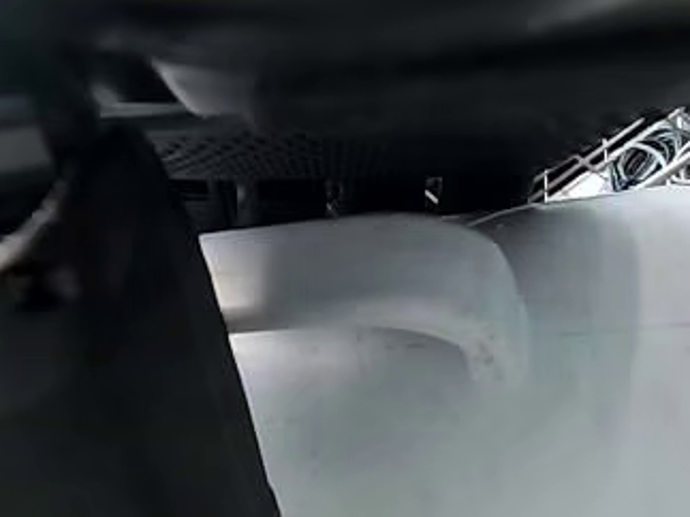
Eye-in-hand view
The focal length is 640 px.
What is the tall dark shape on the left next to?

It is next to a pale, smooth surface with a curved raised shape.

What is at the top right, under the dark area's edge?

Coiled cables by a metal frame

Report the depth value at the point at <603, 411>.

8.7 cm

What's the camera depth reading for point <300, 283>?

8.4 cm

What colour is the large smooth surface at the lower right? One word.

Grey

Give me the depth of point <362, 163>.

8.6 cm

